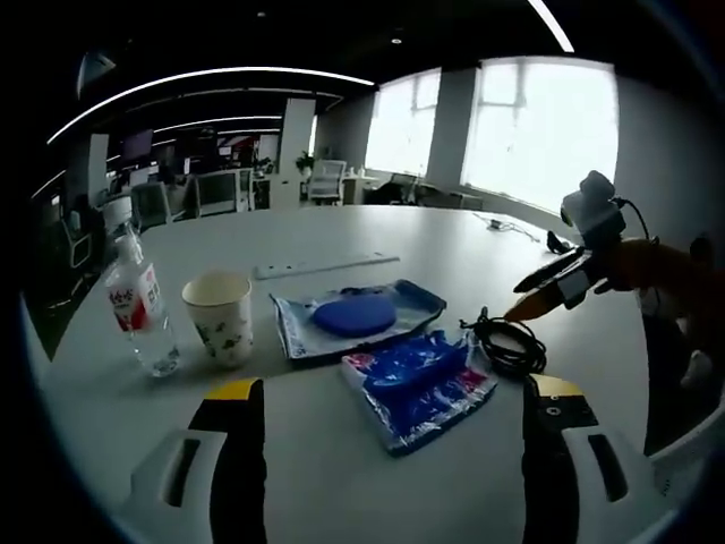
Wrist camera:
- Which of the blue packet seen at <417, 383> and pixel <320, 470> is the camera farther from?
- the blue packet seen at <417, 383>
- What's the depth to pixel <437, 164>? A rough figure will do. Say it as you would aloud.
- two hundred eighty centimetres
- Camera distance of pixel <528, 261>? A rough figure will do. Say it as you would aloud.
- sixty-seven centimetres
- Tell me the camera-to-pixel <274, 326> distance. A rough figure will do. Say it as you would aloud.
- twenty-six centimetres
